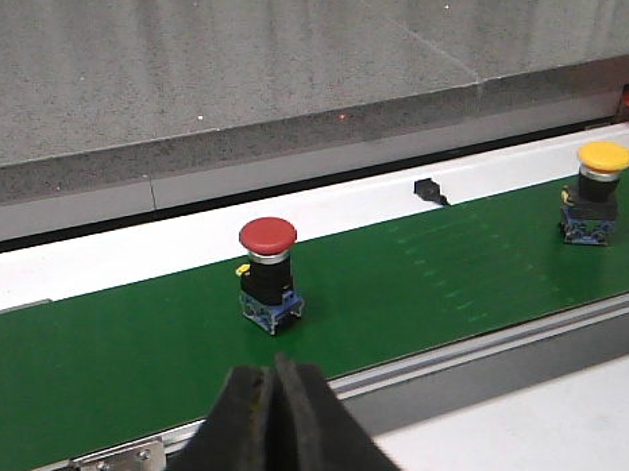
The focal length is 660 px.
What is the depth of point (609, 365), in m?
0.53
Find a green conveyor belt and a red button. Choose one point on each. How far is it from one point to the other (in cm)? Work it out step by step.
Green conveyor belt: at (74, 375), depth ≈ 44.1 cm
Red button: at (266, 236), depth ≈ 43.2 cm
Offset across the image ≈ 15.6 cm
Depth offset = 44.1 - 43.2 = 0.9 cm
Straight-line distance = √(offset across the image² + depth offset²) = √(15.6² + 0.9²) = 15.6 cm
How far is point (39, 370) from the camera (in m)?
0.45
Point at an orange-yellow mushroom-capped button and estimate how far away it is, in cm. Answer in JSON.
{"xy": [599, 155], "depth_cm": 50.8}
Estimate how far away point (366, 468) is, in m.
0.08
